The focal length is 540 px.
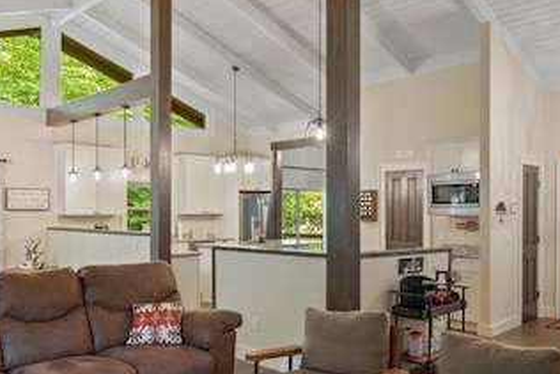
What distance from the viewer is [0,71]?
26.0 ft

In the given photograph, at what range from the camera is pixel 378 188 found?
794 cm

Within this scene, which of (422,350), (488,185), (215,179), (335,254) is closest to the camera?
(335,254)

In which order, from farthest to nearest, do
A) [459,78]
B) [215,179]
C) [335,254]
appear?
[215,179]
[459,78]
[335,254]

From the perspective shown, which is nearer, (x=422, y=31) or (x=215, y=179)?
(x=422, y=31)

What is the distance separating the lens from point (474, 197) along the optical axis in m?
6.45

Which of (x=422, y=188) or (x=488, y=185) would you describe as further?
(x=422, y=188)

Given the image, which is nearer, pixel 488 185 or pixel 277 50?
pixel 488 185

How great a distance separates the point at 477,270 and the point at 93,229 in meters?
5.29

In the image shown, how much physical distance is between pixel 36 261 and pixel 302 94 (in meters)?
4.68

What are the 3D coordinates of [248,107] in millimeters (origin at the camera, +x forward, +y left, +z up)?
(9782, 565, 1383)

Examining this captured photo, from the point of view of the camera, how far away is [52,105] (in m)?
8.32

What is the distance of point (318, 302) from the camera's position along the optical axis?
4314mm

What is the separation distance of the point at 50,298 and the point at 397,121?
220 inches

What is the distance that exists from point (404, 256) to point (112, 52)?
21.4 ft

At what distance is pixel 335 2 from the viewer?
3764 mm

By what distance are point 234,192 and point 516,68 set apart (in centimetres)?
503

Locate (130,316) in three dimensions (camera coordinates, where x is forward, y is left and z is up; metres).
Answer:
(3.68, 1.06, -0.92)

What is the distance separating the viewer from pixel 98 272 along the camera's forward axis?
3.72m

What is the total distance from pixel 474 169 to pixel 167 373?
4.82 m

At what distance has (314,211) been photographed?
9.73 m

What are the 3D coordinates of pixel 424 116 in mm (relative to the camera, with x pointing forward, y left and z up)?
(7371, -1919, 914)

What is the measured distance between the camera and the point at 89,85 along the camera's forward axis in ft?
29.4
